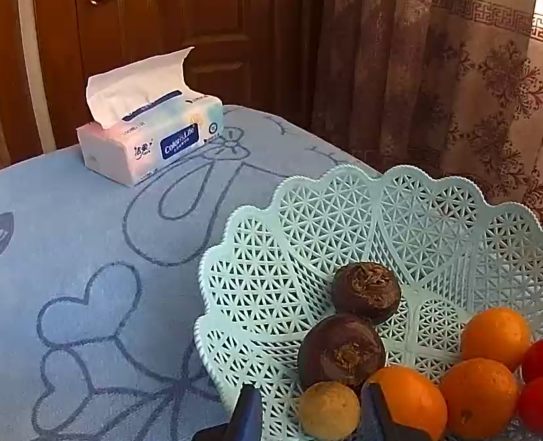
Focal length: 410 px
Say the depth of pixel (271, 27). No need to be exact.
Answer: Depth: 109cm.
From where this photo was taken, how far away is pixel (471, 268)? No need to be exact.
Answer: That's 24cm.
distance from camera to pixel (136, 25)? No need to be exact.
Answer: 100cm, roughly.
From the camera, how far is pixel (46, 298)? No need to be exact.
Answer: Approximately 24cm.
